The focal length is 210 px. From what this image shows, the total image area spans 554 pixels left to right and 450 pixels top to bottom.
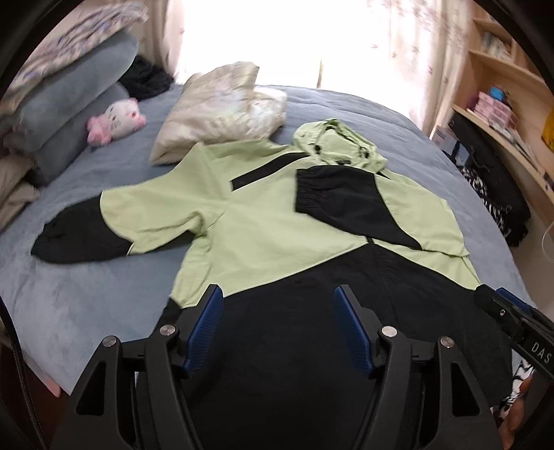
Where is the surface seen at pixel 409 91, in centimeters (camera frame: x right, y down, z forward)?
(84.7, -90.2, 91.6)

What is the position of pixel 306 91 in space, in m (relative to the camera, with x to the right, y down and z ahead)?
(0.171, -0.781, 0.963)

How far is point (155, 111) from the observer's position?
676 mm

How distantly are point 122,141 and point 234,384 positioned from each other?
74.5cm

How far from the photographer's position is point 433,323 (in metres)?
0.223

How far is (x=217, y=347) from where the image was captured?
0.193 metres

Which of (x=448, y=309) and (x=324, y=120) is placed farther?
(x=324, y=120)

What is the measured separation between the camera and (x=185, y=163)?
0.388 meters

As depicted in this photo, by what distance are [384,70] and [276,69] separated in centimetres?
68.9

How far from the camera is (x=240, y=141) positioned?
0.401m

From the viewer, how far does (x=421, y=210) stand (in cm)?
41.3

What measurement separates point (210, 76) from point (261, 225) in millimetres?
455

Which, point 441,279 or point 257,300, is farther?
point 441,279

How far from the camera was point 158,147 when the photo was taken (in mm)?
402

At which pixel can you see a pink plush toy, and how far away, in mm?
(115, 119), 487 mm

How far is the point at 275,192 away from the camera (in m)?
0.392

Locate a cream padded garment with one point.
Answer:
[221,110]

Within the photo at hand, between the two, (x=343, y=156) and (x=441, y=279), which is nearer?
(x=441, y=279)

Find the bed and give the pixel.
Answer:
(86, 305)

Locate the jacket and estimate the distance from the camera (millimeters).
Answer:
(262, 221), 334 millimeters

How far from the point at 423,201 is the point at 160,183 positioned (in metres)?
0.613
